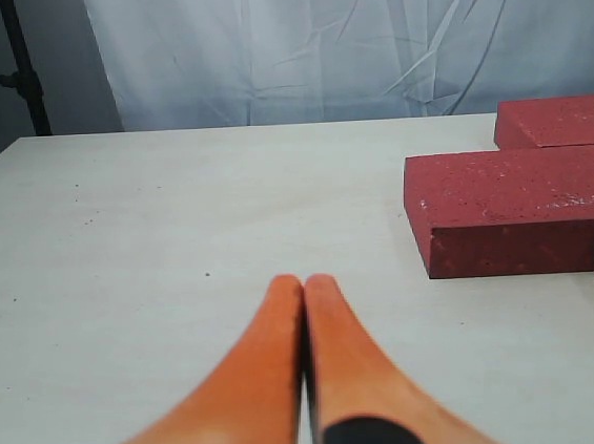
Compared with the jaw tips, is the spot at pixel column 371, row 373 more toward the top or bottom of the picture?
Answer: The spot at pixel column 371, row 373 is nearer the bottom of the picture than the jaw tips.
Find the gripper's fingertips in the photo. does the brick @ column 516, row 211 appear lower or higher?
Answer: The brick @ column 516, row 211 is higher in the photo.
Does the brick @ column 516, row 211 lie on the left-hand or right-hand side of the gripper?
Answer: Hmm, right.
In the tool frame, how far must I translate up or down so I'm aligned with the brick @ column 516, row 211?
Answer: Move 0.089 metres down.
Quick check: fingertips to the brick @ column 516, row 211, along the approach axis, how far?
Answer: 0.256 metres more.
